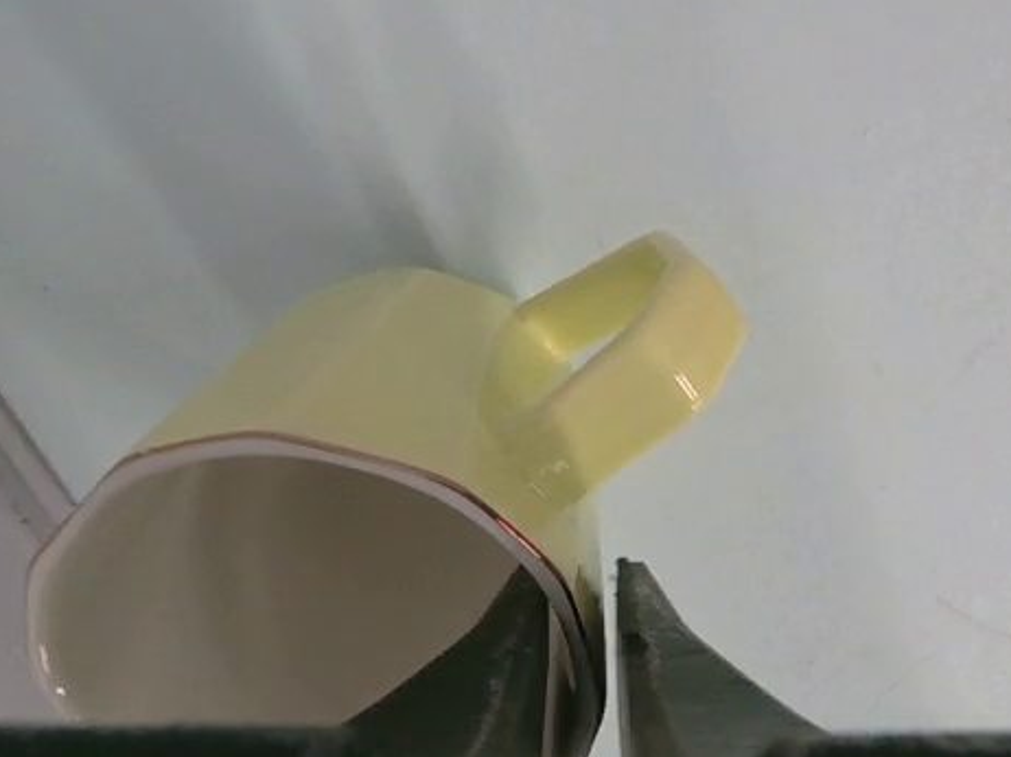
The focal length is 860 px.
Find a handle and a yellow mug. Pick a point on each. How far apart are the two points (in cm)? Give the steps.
Handle: pixel (670, 327), depth ~ 11.7 cm
Yellow mug: pixel (263, 523), depth ~ 17.2 cm
Offset in the image plane ~ 8.3 cm
Depth offset = 17.2 - 11.7 = 5.5 cm
Distance = sqrt(offset in the image plane**2 + depth offset**2) = sqrt(8.3**2 + 5.5**2) = 10.0 cm
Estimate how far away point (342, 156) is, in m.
0.200
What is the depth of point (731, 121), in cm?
19.1
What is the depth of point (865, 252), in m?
0.202
